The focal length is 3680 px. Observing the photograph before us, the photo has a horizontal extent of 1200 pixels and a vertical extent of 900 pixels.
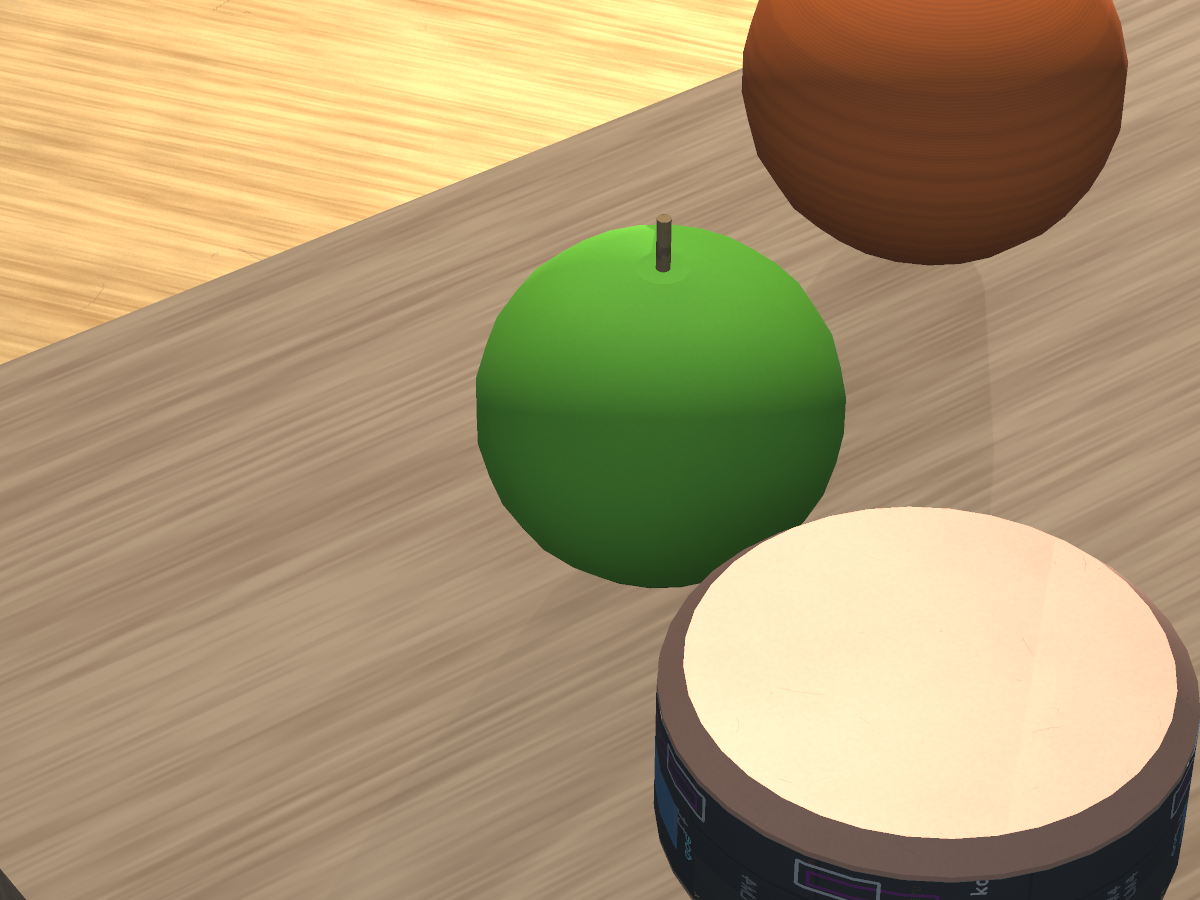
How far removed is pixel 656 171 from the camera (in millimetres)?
741

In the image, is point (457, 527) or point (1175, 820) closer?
point (1175, 820)

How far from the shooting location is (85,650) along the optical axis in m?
0.63

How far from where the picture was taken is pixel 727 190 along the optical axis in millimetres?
736

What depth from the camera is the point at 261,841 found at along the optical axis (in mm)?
592

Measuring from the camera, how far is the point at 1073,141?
683mm

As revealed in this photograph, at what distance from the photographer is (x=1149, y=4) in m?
0.79

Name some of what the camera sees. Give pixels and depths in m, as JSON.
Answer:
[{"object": "can", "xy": [922, 719], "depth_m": 0.565}]

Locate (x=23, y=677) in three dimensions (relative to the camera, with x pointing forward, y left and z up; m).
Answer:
(0.622, 0.098, -0.038)

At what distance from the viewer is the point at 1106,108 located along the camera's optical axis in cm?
68.8

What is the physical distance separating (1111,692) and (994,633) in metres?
0.02

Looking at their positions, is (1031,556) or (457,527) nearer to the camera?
(1031,556)

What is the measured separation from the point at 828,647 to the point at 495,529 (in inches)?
3.75

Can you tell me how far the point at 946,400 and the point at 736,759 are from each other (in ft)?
0.47

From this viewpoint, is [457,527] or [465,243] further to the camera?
[465,243]

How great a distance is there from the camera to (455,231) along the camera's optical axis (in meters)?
0.72

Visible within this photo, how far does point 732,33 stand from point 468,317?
0.73m

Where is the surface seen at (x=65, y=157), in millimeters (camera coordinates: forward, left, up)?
(1345, 195, 107)
